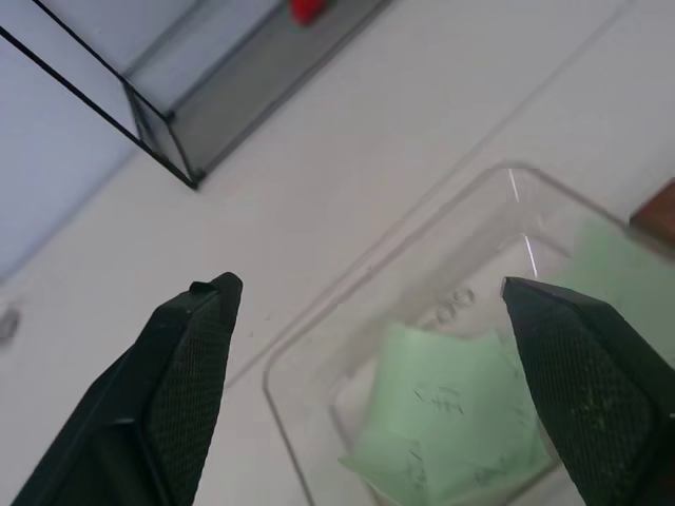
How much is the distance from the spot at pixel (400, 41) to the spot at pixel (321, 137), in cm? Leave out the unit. 10.9
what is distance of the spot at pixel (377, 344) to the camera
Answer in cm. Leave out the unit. 22.3
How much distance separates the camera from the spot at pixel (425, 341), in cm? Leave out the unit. 20.1
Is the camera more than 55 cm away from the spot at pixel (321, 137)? No.
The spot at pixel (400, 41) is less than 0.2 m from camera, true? No.
